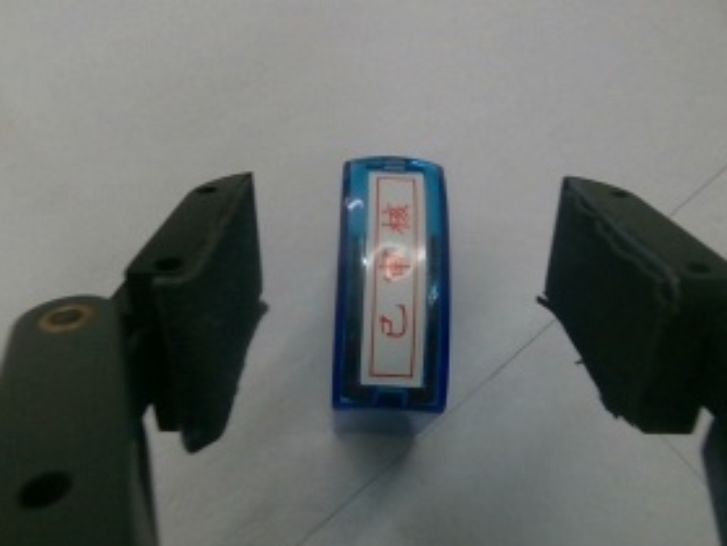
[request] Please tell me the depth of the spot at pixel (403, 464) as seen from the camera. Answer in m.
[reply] 0.138 m
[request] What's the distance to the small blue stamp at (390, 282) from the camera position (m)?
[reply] 0.094 m
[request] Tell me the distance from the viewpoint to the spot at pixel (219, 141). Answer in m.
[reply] 0.166 m
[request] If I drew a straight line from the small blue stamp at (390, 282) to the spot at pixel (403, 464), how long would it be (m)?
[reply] 0.064 m
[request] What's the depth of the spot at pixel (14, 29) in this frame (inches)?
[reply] 7.0 in
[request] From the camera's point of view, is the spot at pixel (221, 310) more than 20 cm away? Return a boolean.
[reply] false
